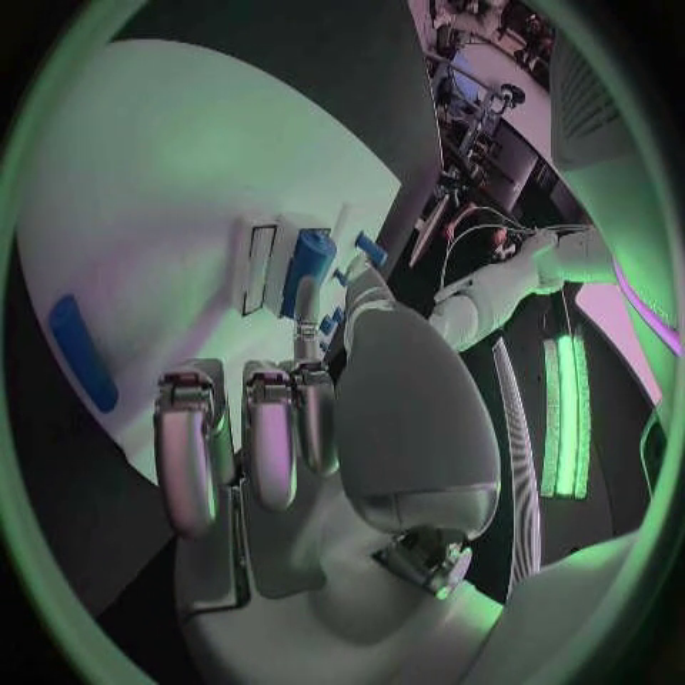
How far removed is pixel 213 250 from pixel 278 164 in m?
0.06

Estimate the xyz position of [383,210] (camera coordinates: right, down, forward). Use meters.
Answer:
(0.070, -0.161, 0.263)

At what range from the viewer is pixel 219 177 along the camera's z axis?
68 mm

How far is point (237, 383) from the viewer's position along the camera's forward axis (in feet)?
0.61

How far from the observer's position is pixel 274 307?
0.478ft

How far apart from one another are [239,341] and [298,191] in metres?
0.11

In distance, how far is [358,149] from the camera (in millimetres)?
135

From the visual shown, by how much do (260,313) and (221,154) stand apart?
110 millimetres

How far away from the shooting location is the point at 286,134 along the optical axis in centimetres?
8.1

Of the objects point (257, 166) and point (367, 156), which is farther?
point (367, 156)

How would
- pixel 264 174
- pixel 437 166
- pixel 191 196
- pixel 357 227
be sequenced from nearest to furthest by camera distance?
1. pixel 191 196
2. pixel 264 174
3. pixel 357 227
4. pixel 437 166

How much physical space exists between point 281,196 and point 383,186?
16.7cm

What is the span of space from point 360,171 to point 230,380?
0.679 ft

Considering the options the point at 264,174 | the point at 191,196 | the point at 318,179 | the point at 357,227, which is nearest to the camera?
the point at 191,196

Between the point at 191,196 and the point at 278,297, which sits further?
the point at 278,297

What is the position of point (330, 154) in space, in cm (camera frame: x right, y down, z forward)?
(-0.5, -11.1, 11.6)

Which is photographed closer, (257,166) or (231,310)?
(257,166)

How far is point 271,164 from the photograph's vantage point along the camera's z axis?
8.7 centimetres

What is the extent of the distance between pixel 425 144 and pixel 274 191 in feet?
1.05

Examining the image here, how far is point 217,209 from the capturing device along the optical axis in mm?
77

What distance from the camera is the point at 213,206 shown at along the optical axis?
0.07 m

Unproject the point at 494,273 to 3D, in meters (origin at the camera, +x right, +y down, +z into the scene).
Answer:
(0.361, -0.127, 0.343)

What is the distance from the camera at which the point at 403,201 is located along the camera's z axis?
0.32m
